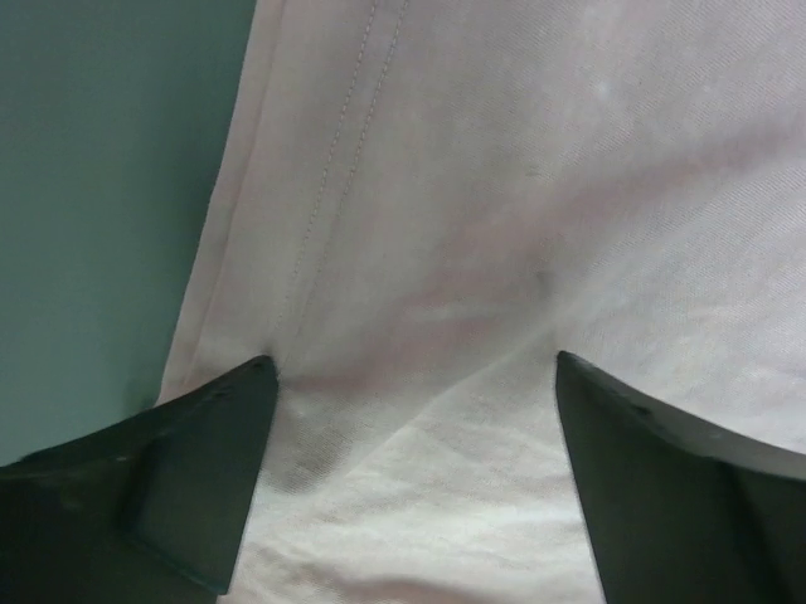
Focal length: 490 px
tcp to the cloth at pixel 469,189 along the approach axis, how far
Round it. ~3 centimeters
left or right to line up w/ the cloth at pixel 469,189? right
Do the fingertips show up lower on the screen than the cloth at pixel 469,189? yes
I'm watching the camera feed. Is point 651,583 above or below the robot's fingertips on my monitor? below
